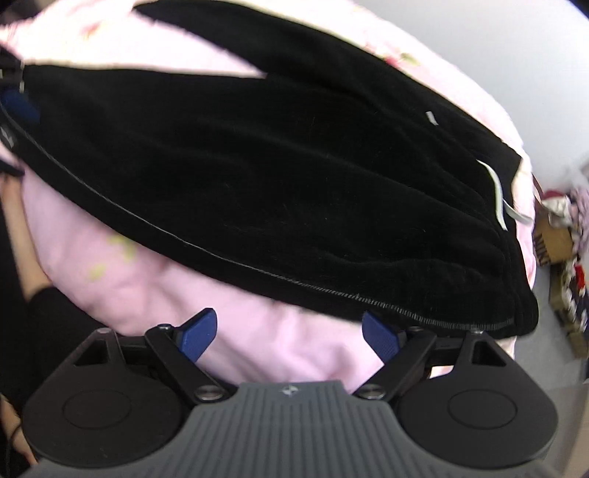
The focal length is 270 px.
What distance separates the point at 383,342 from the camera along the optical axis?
9.7 cm

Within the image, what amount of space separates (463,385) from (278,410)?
45 millimetres

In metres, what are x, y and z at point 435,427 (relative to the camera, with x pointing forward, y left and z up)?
(0.042, -0.029, -0.037)

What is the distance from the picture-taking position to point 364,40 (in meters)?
0.371

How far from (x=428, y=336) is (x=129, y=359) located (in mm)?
100

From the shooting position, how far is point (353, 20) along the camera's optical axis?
0.415 meters

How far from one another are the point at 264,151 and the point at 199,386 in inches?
7.64

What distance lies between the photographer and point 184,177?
0.631 feet

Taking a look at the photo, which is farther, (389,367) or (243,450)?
(389,367)

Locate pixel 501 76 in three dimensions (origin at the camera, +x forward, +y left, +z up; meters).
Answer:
(1.065, -1.241, 1.019)

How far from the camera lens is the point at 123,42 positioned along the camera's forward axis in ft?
0.768

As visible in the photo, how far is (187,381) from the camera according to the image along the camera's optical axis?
59 mm

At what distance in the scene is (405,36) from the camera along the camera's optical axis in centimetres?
45.1

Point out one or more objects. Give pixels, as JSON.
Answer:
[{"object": "pink bedding", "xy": [236, 331]}]

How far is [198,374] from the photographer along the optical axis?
0.064 m

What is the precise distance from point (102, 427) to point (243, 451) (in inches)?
1.20

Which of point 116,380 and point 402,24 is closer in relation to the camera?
point 116,380

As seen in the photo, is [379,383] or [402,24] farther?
[402,24]
